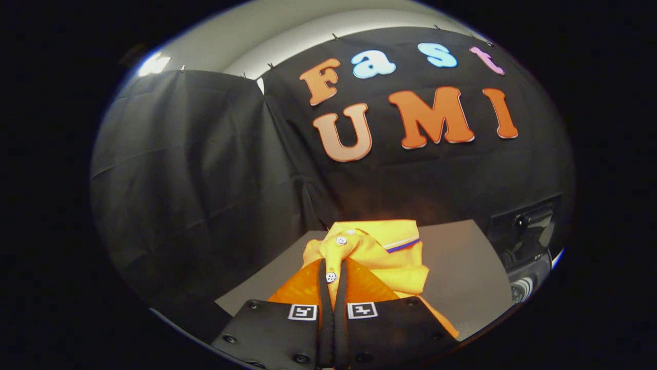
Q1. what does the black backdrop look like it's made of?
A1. It looks like fabric, with visible creases and folds.

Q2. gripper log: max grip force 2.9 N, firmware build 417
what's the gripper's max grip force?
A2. 2.9 N

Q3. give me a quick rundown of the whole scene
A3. A fisheye view shows a gripper with two square markers at the bottom, right by a yellow garment on a grey surface. Behind it hangs a dark backdrop with colored letters spelling "Fast UMI". A bright light shows at the upper left.

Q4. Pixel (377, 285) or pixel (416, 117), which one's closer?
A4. pixel (377, 285)

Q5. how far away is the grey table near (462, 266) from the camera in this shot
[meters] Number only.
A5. 0.180

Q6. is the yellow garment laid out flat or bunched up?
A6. It's bunched up and partly folded over itself near the gripper.

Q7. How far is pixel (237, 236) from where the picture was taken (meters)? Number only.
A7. 0.756

